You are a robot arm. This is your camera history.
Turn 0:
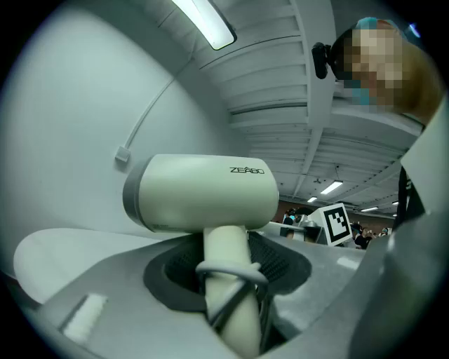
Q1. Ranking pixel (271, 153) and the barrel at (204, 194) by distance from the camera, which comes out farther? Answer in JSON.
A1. {"answer": "pixel (271, 153)"}

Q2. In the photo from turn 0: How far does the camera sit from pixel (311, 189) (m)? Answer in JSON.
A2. {"answer_m": 3.19}

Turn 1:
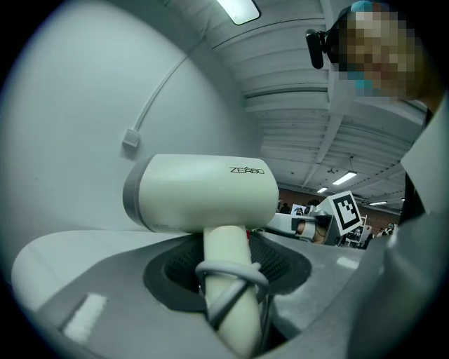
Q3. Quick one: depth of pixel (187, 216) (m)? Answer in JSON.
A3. {"answer_m": 0.07}

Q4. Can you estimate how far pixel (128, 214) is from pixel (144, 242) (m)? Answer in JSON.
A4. {"answer_m": 0.67}

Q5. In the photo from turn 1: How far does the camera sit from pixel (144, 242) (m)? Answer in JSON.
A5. {"answer_m": 0.49}

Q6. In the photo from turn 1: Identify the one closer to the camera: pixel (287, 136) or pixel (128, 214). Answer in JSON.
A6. {"answer": "pixel (128, 214)"}

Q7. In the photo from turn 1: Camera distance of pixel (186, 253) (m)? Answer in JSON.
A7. {"answer_m": 0.06}

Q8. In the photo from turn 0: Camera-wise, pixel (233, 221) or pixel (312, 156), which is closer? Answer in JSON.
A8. {"answer": "pixel (233, 221)"}

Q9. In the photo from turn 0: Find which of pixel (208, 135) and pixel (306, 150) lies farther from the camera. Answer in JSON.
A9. {"answer": "pixel (306, 150)"}

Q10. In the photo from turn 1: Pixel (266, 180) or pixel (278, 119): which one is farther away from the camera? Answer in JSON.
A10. {"answer": "pixel (278, 119)"}

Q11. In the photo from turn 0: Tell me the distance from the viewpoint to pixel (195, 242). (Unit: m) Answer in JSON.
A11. {"answer_m": 0.09}

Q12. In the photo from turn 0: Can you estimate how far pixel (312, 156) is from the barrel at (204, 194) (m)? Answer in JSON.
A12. {"answer_m": 2.15}

